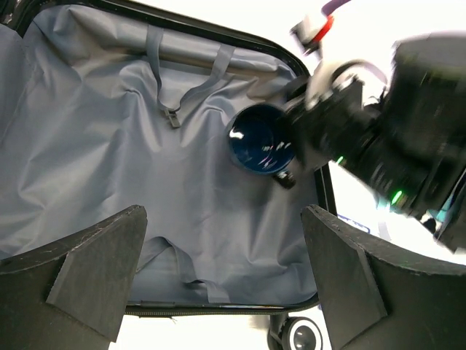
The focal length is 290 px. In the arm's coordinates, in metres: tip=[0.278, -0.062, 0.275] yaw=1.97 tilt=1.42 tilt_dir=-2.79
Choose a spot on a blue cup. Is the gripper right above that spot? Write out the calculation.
Blue cup: pixel (259, 146)
Spot straight below the gripper: (174, 285)
Gap right in the picture ≈ 0.085 m
Gap up in the picture ≈ 0.164 m
Picture right, in the arm's axes = (cos(yaw), sin(yaw)) = (cos(1.97), sin(1.97)) = (-0.389, 0.921)
Picture up, in the arm's axes = (-sin(yaw), cos(yaw)) = (-0.921, -0.389)
Move = gap right * picture right + gap up * picture up = 0.085 * (-0.389, 0.921) + 0.164 * (-0.921, -0.389) = (-0.184, 0.014) m
Target = tip + move = (0.278, -0.062) + (-0.184, 0.014) = (0.094, -0.048) m
Distance to move = sqrt((-0.184)^2 + 0.014^2) = 0.185 m
Lined up (within 0.02 m)? 0.185 >= 0.02, so no
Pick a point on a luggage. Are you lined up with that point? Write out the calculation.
Luggage: pixel (121, 92)
Spot straight below the gripper: (174, 285)
Gap right in the picture ≈ -0.112 m
Gap up in the picture ≈ 0.284 m
Picture right, in the arm's axes = (cos(yaw), sin(yaw)) = (cos(1.97), sin(1.97)) = (-0.389, 0.921)
Picture up, in the arm's axes = (-sin(yaw), cos(yaw)) = (-0.921, -0.389)
Move = gap right * picture right + gap up * picture up = -0.112 * (-0.389, 0.921) + 0.284 * (-0.921, -0.389) = (-0.218, -0.214) m
Target = tip + move = (0.278, -0.062) + (-0.218, -0.214) = (0.060, -0.276) m
Distance to move = sqrt((-0.218)^2 + (-0.214)^2) = 0.305 m
Lined up (within 0.02 m)? 0.305 >= 0.02, so no
